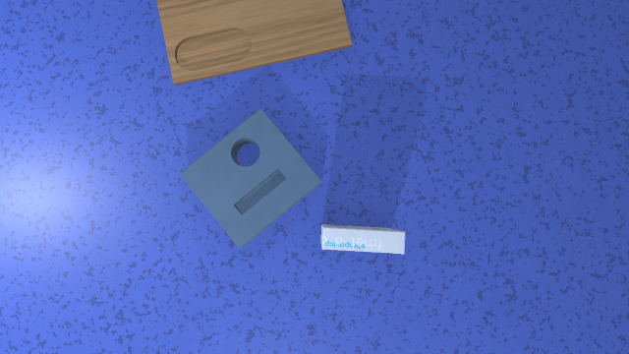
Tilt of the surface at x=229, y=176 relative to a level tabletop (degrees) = 0
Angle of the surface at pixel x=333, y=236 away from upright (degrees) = 90
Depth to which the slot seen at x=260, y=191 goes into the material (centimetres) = 1.0
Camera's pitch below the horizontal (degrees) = 85
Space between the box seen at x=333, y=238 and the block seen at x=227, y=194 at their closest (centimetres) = 3.6
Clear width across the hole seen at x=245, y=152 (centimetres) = 3.1
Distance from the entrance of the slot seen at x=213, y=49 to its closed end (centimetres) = 0.7
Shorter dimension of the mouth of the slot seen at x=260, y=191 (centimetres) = 1.4
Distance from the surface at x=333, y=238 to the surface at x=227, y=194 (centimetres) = 13.4
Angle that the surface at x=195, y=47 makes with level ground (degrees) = 0
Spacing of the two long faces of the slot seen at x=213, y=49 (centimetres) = 4.1
